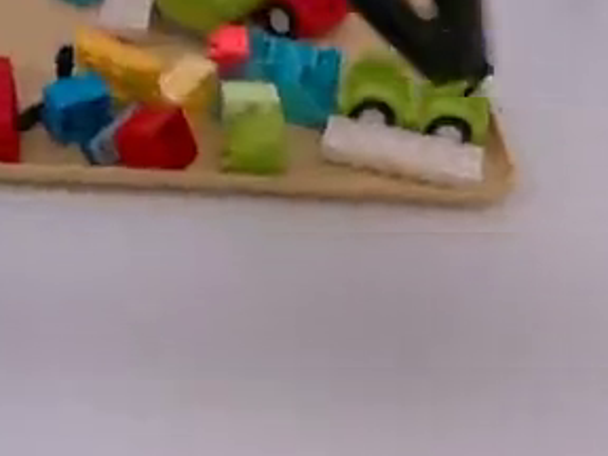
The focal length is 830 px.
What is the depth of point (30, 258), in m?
0.411
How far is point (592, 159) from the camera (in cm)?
54.6
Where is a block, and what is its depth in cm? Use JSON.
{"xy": [387, 150], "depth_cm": 48.9}
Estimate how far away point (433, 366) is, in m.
0.401
